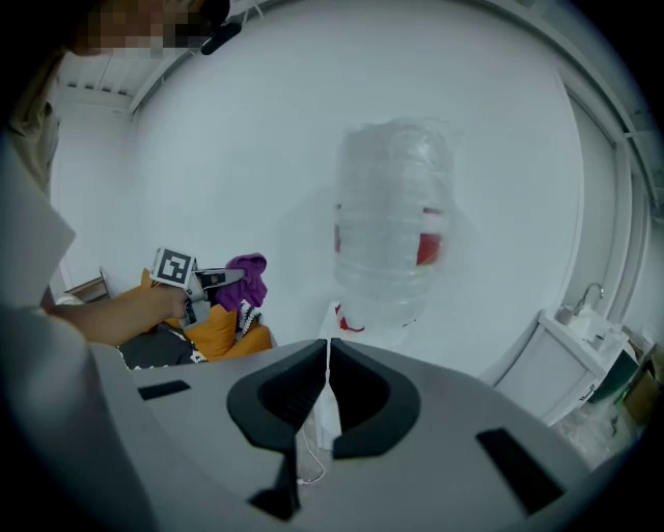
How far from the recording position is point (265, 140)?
52.6 centimetres

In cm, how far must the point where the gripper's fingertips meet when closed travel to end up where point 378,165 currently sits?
24.4

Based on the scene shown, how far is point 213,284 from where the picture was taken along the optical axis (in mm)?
277

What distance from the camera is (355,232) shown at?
265 millimetres

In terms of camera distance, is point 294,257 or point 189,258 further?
point 294,257

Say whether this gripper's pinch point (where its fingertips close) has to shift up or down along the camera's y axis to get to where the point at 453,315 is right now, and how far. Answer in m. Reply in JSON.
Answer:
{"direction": "down", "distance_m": 0.172}

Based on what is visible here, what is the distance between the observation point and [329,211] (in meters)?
0.566

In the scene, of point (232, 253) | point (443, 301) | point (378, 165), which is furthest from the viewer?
point (232, 253)

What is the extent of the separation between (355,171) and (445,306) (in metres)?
0.630

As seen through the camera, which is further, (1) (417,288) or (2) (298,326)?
(2) (298,326)

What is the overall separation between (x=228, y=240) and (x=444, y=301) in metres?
1.040

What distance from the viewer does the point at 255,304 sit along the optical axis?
375mm

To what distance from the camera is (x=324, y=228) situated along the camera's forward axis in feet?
1.937

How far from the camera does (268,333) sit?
0.761 m

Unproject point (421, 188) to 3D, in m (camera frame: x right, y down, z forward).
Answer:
(0.132, -0.111, 0.201)

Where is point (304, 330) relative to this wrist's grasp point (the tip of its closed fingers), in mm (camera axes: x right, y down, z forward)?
(-135, 287, 631)

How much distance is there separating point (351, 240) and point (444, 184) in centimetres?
17.7

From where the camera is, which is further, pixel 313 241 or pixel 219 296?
pixel 313 241

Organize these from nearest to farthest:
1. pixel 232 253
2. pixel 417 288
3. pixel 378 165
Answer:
pixel 378 165 → pixel 417 288 → pixel 232 253

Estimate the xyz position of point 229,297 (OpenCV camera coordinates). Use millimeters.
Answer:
(-234, 79, 314)

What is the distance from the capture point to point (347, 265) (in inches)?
11.67

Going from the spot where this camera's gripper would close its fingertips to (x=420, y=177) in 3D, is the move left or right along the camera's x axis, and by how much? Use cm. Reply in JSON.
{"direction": "right", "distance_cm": 13.7}

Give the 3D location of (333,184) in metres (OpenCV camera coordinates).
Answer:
(0.003, -0.284, 0.531)

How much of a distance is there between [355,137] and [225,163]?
2.361ft

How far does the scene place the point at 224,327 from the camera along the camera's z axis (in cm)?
59.4

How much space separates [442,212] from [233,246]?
83.8 centimetres

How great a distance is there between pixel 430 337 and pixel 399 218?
638 mm
